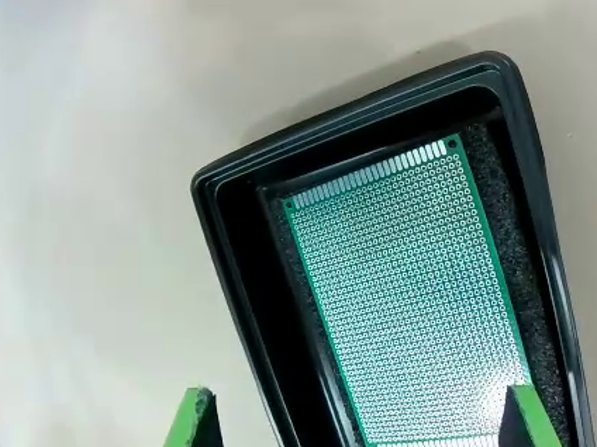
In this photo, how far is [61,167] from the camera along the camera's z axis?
12.59 inches

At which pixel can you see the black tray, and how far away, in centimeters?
(223, 246), 21.5 centimeters

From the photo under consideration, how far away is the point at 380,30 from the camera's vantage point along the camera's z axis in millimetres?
184

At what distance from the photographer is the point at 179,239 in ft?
0.87

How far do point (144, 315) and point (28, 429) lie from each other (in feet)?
1.00

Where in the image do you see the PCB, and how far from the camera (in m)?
(406, 294), 0.191 m

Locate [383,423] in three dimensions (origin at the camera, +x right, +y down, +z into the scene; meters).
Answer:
(0.036, 0.088, 0.208)

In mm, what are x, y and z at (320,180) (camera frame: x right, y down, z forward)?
(9, -17, 205)

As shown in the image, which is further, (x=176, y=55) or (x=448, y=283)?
(x=176, y=55)

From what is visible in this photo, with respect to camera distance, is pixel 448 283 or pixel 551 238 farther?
pixel 448 283

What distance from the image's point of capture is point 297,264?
0.719ft

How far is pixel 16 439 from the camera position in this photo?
496 mm

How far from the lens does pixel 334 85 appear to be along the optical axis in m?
0.20

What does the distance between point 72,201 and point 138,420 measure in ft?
0.52

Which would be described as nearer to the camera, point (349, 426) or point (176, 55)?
point (349, 426)

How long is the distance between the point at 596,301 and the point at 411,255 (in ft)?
0.23

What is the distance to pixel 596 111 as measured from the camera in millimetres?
147

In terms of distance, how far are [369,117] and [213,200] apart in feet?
0.26

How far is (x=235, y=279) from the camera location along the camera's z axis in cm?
21.4
